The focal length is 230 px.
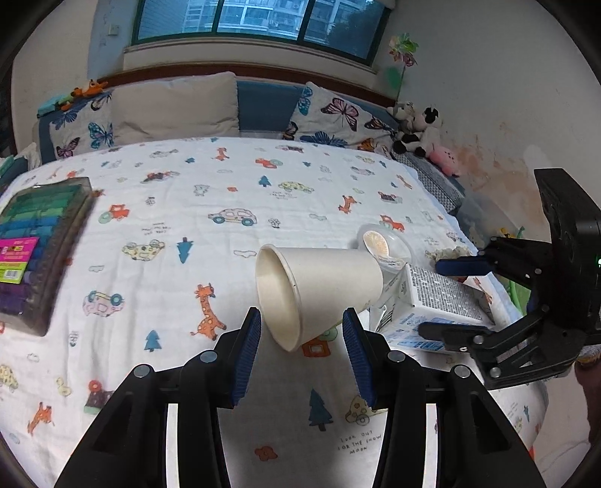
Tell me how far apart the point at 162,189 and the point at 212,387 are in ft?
0.926

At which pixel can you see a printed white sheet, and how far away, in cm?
(233, 195), 28.2 cm

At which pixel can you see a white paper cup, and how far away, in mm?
[319, 292], 141 mm

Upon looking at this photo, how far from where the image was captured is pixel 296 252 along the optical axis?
152 mm

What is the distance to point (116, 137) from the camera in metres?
0.665

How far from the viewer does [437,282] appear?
161 millimetres

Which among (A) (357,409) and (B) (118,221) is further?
(B) (118,221)

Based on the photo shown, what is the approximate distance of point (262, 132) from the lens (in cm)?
103.0

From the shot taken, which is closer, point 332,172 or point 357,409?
point 357,409

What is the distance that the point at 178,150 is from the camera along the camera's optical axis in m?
0.340

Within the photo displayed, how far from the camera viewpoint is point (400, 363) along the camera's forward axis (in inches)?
2.83

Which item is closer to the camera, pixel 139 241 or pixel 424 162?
pixel 139 241

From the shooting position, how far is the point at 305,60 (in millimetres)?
1319

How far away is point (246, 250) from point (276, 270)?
0.066 meters

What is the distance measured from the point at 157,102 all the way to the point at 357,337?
1078 millimetres

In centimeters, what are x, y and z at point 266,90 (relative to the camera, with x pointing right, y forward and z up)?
(-15.9, 91.4, 80.9)

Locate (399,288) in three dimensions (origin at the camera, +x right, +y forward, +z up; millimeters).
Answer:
(76, 165, -25)

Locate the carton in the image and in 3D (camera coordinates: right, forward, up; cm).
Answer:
(440, 303), at (10.4, 14.6, -3.6)

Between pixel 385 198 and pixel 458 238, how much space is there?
163 millimetres

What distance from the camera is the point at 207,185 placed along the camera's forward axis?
0.284m
